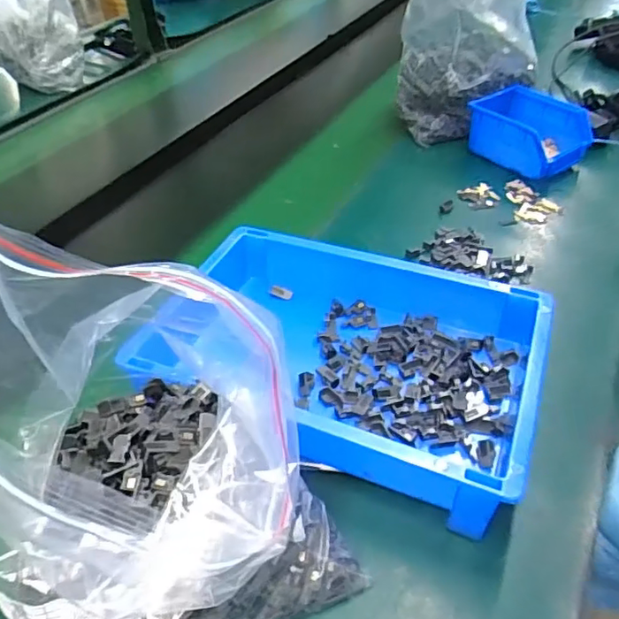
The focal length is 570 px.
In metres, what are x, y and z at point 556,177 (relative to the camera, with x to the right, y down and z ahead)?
(0.345, -0.185, 0.797)

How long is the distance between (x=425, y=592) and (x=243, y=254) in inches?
13.87

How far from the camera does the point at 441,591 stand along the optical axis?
383 mm

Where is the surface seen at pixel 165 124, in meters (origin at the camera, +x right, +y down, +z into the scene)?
(-0.329, -0.424, 1.307)

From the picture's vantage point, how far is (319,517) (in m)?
0.372

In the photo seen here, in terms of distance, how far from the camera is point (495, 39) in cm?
85.1

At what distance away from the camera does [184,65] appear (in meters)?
1.281

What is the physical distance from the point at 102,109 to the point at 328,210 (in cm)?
69.3

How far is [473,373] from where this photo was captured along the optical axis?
48.8 centimetres

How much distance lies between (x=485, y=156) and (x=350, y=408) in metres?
0.505

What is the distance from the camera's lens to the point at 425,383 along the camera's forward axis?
484mm

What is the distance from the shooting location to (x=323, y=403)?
472 mm

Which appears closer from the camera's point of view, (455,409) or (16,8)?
(455,409)

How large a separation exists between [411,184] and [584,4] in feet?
4.119

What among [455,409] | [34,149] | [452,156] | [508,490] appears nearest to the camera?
[508,490]

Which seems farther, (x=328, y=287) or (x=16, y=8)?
(x=16, y=8)

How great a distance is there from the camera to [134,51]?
127.2 centimetres

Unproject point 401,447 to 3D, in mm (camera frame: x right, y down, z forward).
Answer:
(61, 92, 378)

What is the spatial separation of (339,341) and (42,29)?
99.9 centimetres

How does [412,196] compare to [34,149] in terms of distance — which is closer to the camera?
[412,196]

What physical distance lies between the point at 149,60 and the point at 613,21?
974 millimetres

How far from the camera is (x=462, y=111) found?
0.842 metres

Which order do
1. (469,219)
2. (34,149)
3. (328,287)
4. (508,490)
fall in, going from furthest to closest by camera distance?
1. (34,149)
2. (469,219)
3. (328,287)
4. (508,490)
